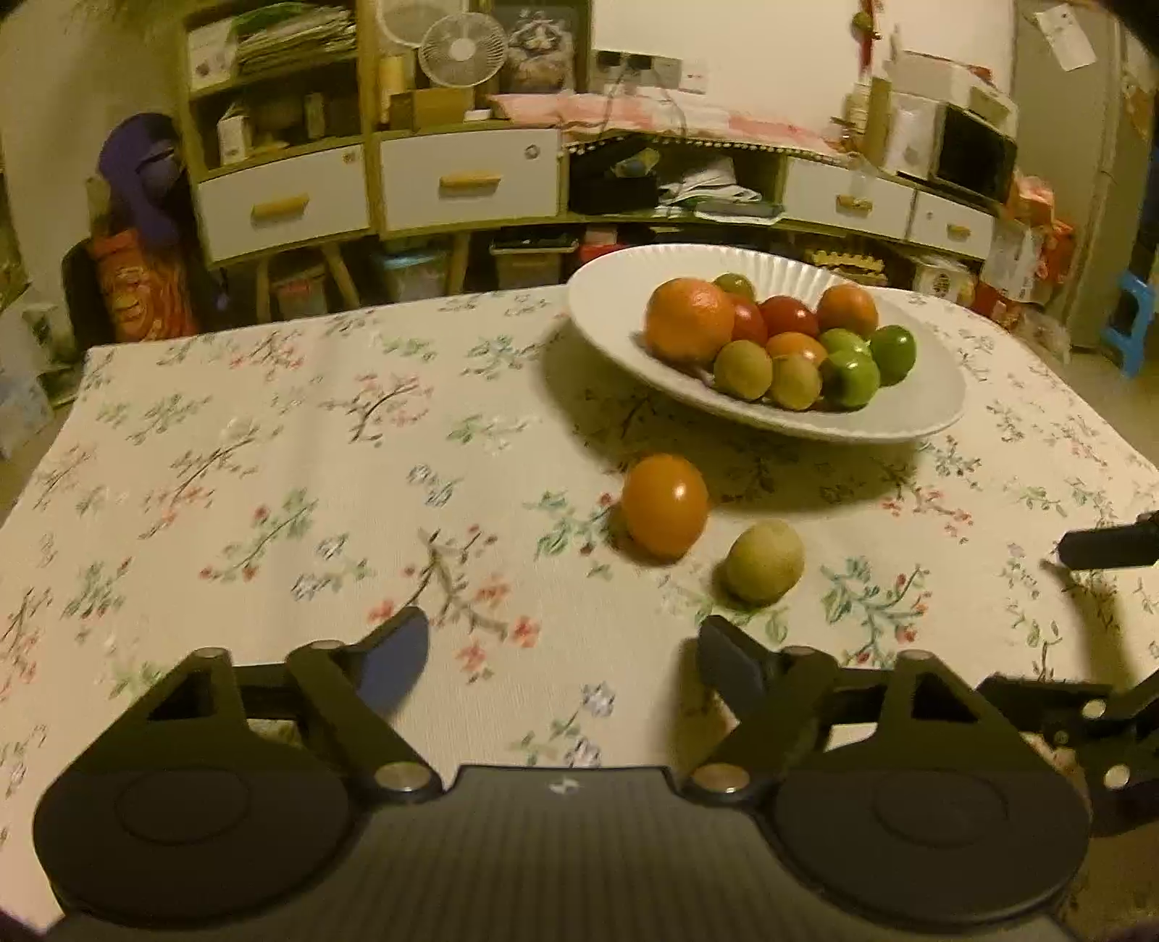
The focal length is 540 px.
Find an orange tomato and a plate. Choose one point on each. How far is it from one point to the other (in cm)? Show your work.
Orange tomato: pixel (663, 505), depth ~ 17.1 cm
Plate: pixel (934, 405), depth ~ 20.1 cm
Gap across the image ~ 14.3 cm
Depth gap = 20.1 - 17.1 = 3.0 cm
Distance = sqrt(gap across the image**2 + depth gap**2) = sqrt(14.3**2 + 3.0**2) = 14.6 cm
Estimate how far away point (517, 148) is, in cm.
90.2
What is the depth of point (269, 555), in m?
0.17
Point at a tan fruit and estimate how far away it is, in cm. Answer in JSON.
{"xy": [763, 561], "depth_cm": 15.7}
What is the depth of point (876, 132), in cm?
100.5
